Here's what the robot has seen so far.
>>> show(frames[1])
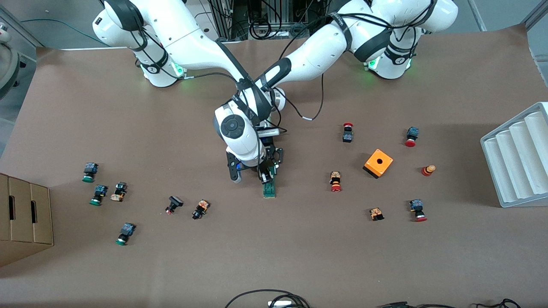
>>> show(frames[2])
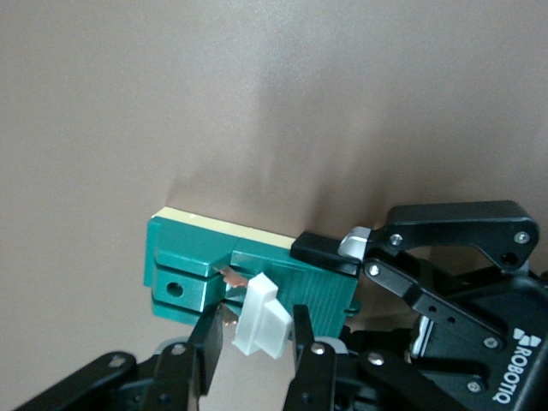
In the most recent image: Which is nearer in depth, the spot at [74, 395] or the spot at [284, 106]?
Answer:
The spot at [74, 395]
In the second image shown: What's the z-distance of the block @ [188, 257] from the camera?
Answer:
16.0 centimetres
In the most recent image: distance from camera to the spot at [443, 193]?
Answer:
17.6 centimetres
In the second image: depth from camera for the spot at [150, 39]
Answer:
17.5 centimetres
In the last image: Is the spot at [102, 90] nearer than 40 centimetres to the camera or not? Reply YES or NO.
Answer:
YES
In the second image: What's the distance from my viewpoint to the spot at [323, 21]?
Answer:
16.1 centimetres
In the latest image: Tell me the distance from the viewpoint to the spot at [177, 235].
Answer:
17.3 centimetres
